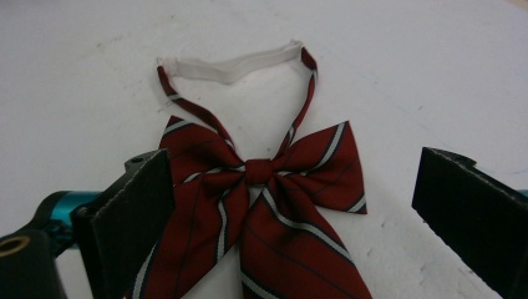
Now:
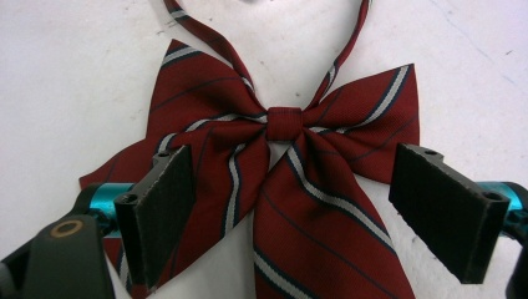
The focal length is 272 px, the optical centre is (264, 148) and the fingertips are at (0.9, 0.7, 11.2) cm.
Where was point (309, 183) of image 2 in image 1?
[281, 215]
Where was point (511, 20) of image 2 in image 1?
[418, 86]
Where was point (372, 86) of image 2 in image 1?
[320, 138]
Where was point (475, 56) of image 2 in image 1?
[397, 112]
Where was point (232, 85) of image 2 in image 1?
[217, 145]
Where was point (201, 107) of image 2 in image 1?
[194, 164]
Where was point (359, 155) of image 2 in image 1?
[317, 190]
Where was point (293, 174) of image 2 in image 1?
[268, 208]
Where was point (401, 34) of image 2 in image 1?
[342, 100]
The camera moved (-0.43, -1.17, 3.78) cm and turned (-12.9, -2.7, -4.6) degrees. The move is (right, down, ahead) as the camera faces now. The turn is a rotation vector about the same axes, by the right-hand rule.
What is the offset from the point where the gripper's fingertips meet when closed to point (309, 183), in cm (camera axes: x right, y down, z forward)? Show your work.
Match in image 1: (281, 215)
Lens distortion: small
Corrected for the turn = (281, 215) rotated by (12.9, 2.7, 4.6) degrees = (290, 154)
Disparity in y = 154 − 183 = -29 px
Pixels from centre = 154 − 148 = 6 px
Depth = (focal length × move down − pixels from centre × move ahead) / disparity = (272 × (-1.17) − 6 × 3.78) / (-29) = (-318.24 − 22.68) / (-29) = -340.92 / (-29) = 11.8 cm
Right of the camera = (x − centre x) × depth / focal length = (309 − 264) × 11.8 / 272 = 2.0 cm
Down from the camera = (y − centre y) × depth / focal length = (183 − 148) × 11.8 / 272 = 1.5 cm
Offset = (right, down, depth) − fingertips = (2.0, 1.5, 11.8) − (0.9, 0.7, 11.2) = (1.1, 0.8, 0.6) cm
Between the fingers? yes
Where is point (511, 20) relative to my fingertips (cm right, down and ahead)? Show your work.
Match in image 1: (418, 86)
Lens distortion: small
Corrected for the turn = (418, 86) rotated by (12.9, 2.7, 4.6) degrees = (456, 29)
Disparity in x = 456 − 511 = -55 px
Pixels from centre = 456 − 264 = 192 px
Depth = (focal length × move right − pixels from centre × move ahead) / disparity = (272 × (-0.43) − 192 × 3.78) / (-55) = (-116.96 − 725.76) / (-55) = -842.72 / (-55) = 15.3 cm
Right of the camera = (x − centre x) × depth / focal length = (511 − 264) × 15.3 / 272 = 13.9 cm
Down from the camera = (y − centre y) × depth / focal length = (20 − 148) × 15.3 / 272 = -7.2 cm
Offset = (right, down, depth) − fingertips = (13.9, -7.2, 15.3) − (0.9, 0.7, 11.2) = (13.0, -7.9, 4.1) cm
Between the fingers? no
